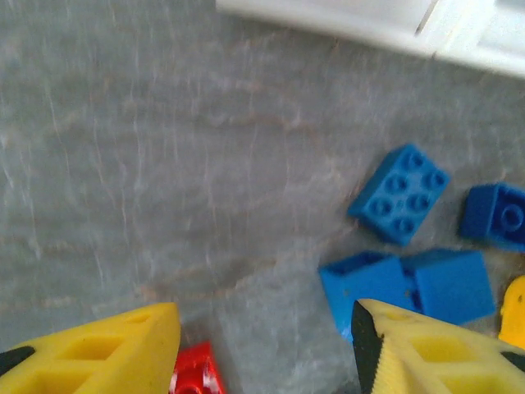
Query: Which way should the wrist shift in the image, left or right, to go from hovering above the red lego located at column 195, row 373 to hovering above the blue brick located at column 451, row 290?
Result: right
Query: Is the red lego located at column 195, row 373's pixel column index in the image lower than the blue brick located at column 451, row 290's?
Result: yes
